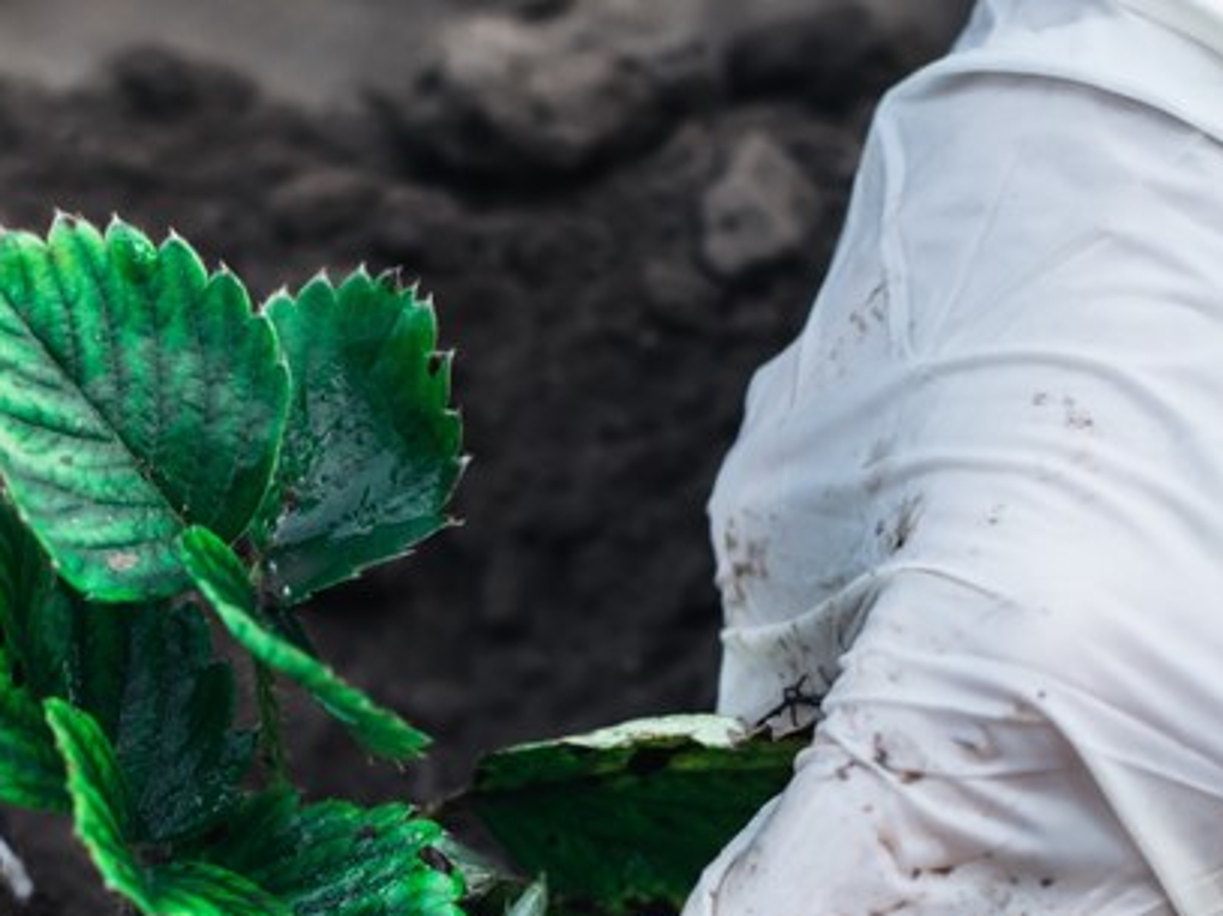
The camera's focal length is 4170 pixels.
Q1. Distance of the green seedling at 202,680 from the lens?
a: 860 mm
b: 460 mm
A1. b

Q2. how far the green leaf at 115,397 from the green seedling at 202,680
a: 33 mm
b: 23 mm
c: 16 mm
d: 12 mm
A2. a

